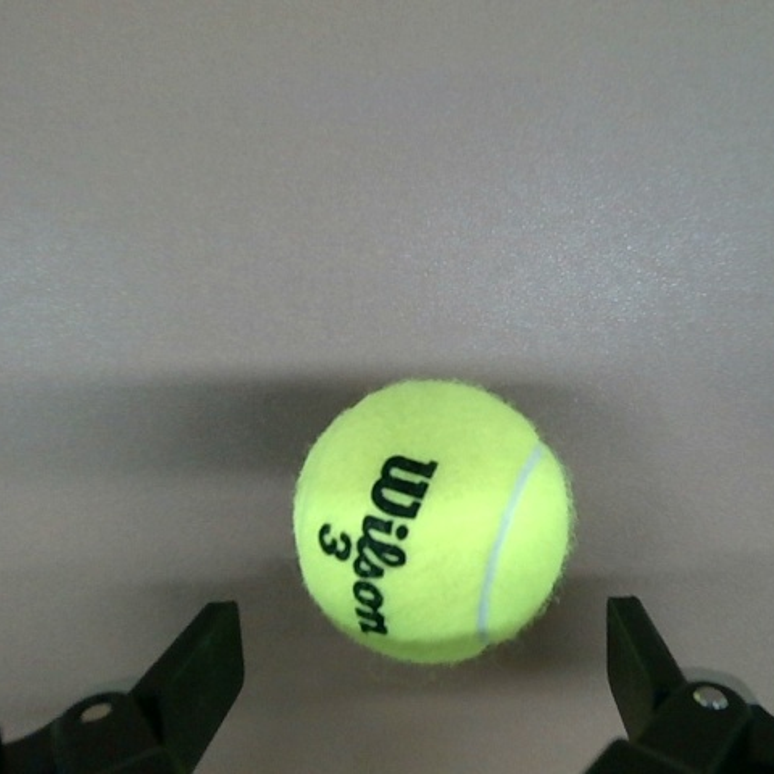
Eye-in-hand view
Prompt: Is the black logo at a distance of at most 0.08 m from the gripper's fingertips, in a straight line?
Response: yes

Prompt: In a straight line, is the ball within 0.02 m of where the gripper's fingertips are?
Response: no

